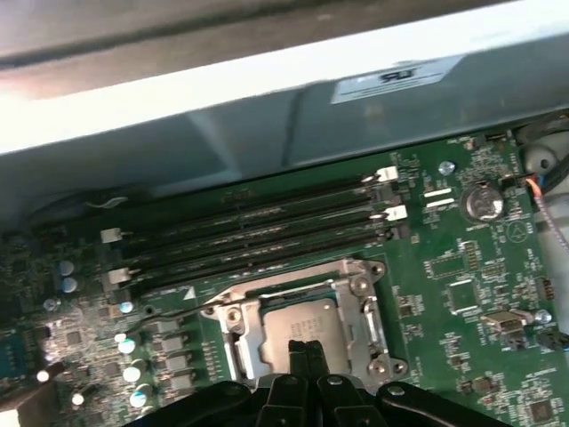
the coin battery at (480, 201) width = 0.02 meters
depth at the silvery cpu cover at (247, 345) = 0.18 meters
depth at the coin battery at (480, 201) = 0.19 meters
